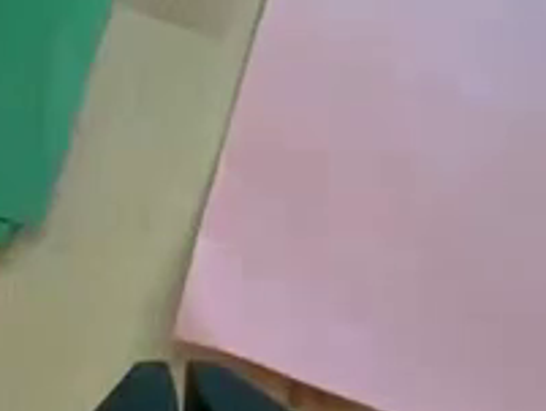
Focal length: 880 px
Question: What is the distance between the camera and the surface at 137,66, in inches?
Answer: about 12.0 in

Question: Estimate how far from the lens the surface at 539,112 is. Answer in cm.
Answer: about 34.1 cm

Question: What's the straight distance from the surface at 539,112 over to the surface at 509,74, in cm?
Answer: about 1.8 cm

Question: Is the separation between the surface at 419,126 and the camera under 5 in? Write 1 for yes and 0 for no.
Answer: 0

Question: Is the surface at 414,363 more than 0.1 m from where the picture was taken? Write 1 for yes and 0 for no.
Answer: 1

